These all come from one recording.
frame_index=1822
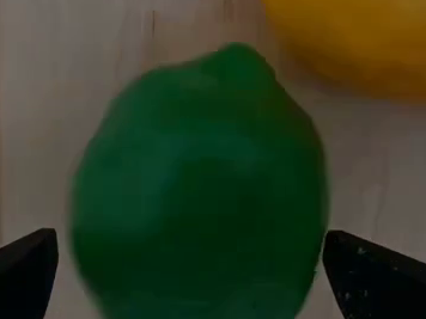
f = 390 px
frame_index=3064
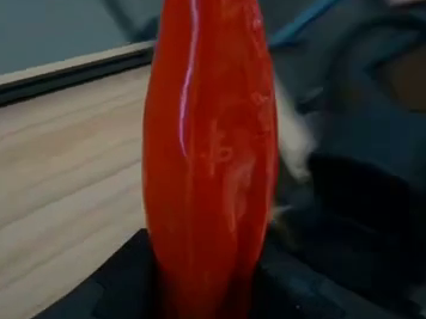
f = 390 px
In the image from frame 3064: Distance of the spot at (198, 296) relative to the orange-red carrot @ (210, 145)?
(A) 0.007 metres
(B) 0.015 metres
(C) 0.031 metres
(C)
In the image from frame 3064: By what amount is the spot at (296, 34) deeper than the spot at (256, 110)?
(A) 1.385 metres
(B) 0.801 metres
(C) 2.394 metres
(C)
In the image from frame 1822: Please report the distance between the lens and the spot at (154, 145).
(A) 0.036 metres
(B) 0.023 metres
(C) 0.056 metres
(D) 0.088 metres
(D)
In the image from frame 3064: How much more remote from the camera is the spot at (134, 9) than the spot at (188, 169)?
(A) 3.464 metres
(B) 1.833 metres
(B)
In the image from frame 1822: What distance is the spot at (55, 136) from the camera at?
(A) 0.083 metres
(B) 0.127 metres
(B)
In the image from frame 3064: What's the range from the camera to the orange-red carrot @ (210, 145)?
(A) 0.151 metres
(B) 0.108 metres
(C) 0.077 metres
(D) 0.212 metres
(C)
